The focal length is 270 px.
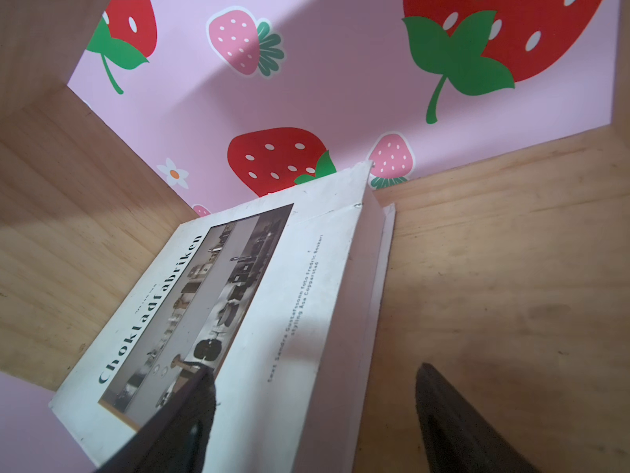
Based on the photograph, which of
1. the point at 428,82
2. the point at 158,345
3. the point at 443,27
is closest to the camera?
the point at 158,345

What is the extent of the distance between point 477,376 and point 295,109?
0.35 metres

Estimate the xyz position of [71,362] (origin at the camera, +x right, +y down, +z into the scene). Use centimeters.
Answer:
(-17.6, 8.5, 19.4)

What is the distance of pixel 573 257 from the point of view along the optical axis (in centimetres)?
11.3

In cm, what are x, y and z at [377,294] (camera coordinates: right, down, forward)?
(3.6, 3.1, 15.2)

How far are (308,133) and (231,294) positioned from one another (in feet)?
0.93

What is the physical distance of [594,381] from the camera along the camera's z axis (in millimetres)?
87

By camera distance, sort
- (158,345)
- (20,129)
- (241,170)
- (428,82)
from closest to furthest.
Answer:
(158,345) < (20,129) < (428,82) < (241,170)

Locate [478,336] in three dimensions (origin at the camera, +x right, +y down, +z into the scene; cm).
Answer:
(7.0, 4.0, 11.4)

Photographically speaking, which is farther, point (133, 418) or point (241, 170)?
point (241, 170)

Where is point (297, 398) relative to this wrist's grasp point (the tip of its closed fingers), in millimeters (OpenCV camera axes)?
(-6, 9, 8)

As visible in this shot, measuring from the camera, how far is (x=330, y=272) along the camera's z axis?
0.439 ft

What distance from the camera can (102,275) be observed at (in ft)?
0.72

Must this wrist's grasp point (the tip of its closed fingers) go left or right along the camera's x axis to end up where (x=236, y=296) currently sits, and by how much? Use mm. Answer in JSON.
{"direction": "left", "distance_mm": 47}

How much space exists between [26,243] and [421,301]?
26.3 centimetres

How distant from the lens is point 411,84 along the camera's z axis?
0.31 metres

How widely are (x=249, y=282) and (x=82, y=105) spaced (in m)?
0.23

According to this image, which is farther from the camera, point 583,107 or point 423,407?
point 583,107

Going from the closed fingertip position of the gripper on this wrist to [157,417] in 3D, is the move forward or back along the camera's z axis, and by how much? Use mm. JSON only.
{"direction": "back", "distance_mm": 25}

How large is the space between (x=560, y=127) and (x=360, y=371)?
360 millimetres

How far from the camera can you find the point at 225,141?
1.403ft

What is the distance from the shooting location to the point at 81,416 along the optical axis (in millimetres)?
164

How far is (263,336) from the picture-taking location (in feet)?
0.43

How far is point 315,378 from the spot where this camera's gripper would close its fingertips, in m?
0.01

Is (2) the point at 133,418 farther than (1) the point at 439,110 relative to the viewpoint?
No

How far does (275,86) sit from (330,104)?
76mm

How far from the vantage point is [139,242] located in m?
0.25
